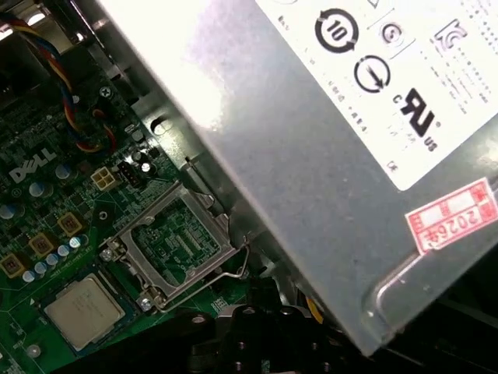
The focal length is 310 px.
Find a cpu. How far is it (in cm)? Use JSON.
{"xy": [82, 312], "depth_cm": 16.9}
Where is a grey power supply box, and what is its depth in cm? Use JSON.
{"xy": [327, 140], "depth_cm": 4.5}
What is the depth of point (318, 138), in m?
0.04
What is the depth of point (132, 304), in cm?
17.4
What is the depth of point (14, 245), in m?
0.17
